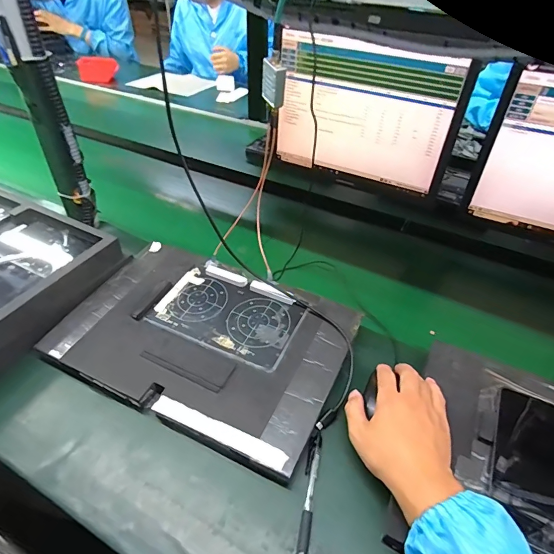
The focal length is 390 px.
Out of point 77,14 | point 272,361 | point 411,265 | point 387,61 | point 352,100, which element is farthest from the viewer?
point 77,14

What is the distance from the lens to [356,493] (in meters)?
0.427

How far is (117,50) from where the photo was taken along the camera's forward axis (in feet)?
5.933

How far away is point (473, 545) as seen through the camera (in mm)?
311

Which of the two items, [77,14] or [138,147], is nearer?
[138,147]

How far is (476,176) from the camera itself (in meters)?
0.678

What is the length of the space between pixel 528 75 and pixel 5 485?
1306mm

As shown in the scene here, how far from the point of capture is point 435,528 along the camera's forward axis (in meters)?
0.337

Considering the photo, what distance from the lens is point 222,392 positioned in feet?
1.591

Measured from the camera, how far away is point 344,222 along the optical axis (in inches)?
36.65

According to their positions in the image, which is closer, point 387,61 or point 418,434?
point 418,434

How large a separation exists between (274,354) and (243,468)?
0.468ft

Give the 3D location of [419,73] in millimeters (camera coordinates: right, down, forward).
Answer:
(236, -337, 646)

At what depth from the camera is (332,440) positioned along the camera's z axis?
468 millimetres

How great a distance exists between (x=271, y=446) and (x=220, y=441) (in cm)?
6.0

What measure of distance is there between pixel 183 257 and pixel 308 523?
1.423 feet

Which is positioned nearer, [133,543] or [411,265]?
[133,543]

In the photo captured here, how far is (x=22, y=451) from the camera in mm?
451

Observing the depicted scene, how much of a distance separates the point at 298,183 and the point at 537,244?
1.618 feet

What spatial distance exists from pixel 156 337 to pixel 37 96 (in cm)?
42.0

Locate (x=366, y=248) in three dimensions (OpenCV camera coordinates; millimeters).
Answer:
(213, -67, 933)

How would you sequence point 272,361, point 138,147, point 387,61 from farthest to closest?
point 138,147 → point 387,61 → point 272,361

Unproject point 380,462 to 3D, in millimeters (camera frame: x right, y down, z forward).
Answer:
(105, 189, 396)
